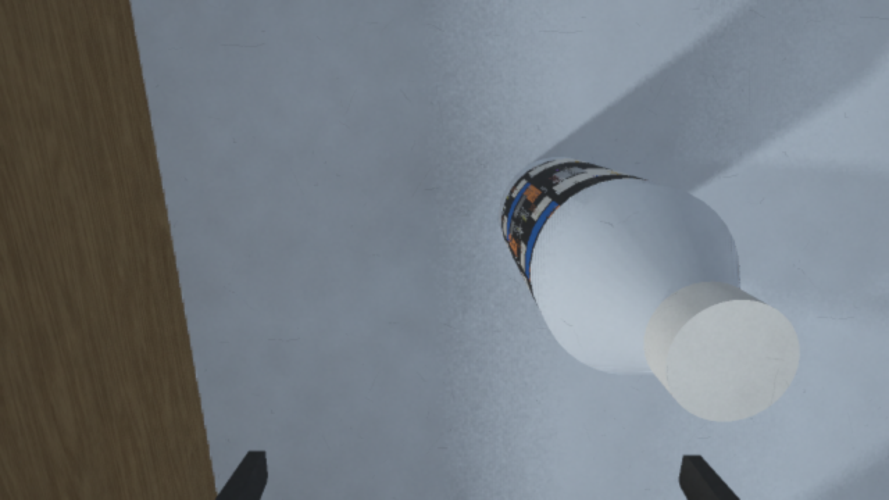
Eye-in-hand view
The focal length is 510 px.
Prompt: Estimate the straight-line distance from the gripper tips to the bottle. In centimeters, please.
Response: Measured from the fingertips, the bottle is 6.4 cm away.

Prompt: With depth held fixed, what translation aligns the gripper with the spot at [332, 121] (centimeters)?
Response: Getting the TCP in line with the spot at [332, 121] takes 6.7 cm left and 7.2 cm up.

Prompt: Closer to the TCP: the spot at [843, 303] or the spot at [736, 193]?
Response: Given the spot at [843, 303] and the spot at [736, 193], the closer one to the gripper is the spot at [736, 193].

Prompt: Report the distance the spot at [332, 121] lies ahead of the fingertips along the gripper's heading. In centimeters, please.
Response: Measured along the approach axis, the fingertips are short of the spot at [332, 121] by 18.5 cm.

